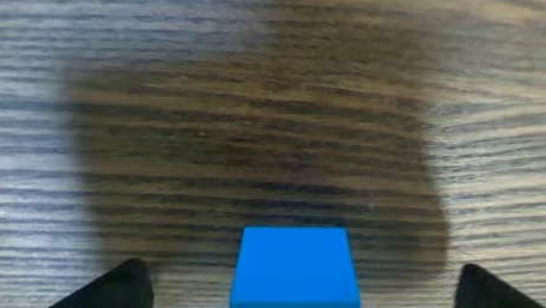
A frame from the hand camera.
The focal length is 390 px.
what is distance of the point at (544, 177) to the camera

Looks like 9.1 cm.

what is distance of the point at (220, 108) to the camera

Looks like 8.8 cm.

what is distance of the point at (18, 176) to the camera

Looks like 9.5 cm.

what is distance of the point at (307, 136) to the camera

Looks like 8.9 cm.

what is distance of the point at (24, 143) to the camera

Looks like 9.2 cm.

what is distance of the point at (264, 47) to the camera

Looks like 8.3 cm.

